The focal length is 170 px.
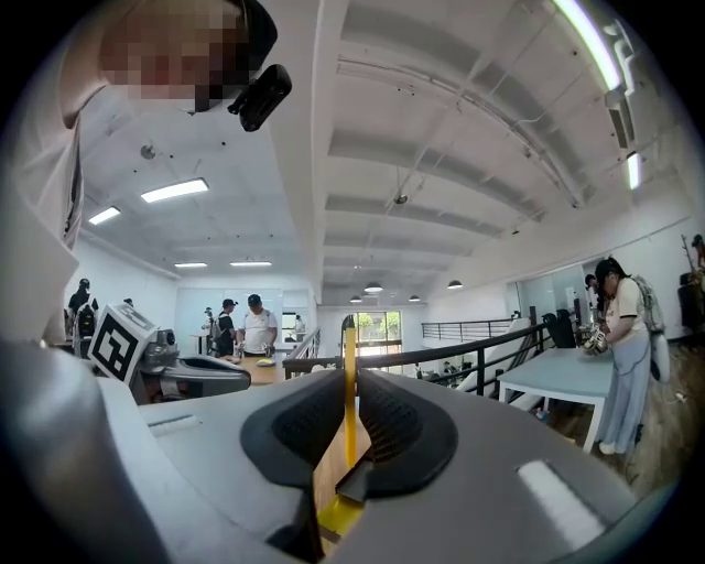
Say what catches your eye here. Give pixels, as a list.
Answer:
- thin strip [348,389]

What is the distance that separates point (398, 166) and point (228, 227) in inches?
165.74

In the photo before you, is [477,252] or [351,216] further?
[477,252]

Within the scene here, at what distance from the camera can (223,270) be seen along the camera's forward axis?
481.9cm

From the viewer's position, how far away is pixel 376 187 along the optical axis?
2.96 metres

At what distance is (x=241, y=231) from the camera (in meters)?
3.93

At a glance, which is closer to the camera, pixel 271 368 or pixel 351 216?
pixel 271 368

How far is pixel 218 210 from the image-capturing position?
116.65 inches

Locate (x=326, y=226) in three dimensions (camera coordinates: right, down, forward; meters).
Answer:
(-0.686, -1.518, 4.177)

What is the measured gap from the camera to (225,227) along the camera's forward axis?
11.795 ft

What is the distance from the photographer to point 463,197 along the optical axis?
9.982 ft

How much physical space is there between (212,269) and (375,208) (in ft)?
18.39

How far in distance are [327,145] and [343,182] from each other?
908 millimetres

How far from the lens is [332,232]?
4495 millimetres

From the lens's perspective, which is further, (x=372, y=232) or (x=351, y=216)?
(x=372, y=232)

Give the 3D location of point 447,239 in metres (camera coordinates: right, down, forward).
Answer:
(3.105, -1.467, 4.907)

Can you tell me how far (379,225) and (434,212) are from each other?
4.725ft

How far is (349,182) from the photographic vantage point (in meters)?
2.79
